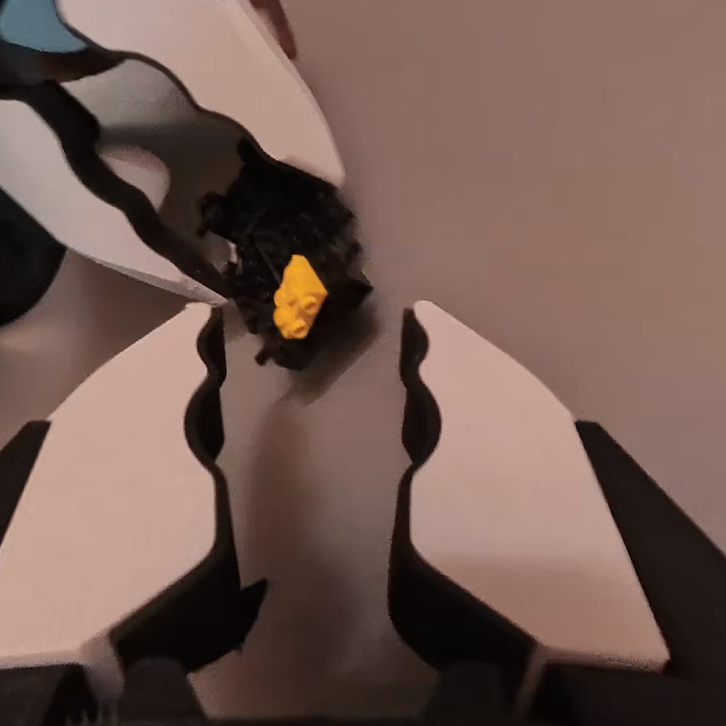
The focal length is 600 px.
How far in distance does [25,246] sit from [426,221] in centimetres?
26.0

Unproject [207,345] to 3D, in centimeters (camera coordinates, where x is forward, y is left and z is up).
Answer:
(11.2, 3.0, 0.3)

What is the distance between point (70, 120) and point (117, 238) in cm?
3.5

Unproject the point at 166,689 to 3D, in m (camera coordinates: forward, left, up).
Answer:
(0.058, 0.019, -0.031)

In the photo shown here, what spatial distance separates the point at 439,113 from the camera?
18.9 cm

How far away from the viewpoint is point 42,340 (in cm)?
32.1

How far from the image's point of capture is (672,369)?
0.131 metres

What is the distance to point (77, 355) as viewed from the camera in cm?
29.3

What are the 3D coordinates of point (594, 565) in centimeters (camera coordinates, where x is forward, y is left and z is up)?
(7.4, -2.7, -2.4)

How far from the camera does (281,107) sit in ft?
0.501

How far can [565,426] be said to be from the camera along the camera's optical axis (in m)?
0.095

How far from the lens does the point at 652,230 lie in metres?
0.141

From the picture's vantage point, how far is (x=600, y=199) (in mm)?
150

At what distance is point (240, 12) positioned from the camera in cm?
14.0
